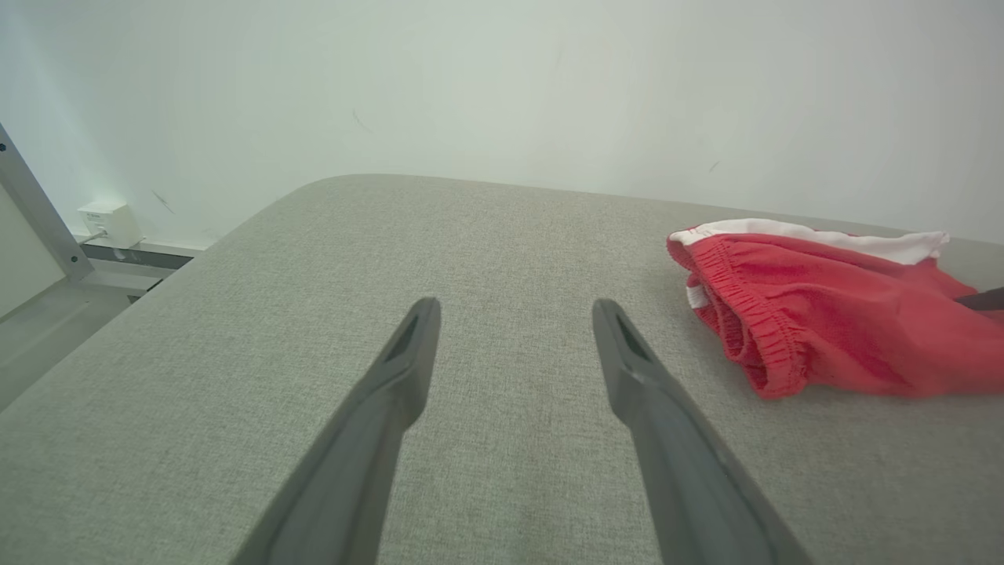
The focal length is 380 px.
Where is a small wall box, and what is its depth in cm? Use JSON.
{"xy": [110, 221], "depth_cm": 75.8}
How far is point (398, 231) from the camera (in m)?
0.348
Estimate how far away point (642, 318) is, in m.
0.258
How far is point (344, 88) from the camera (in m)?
0.599
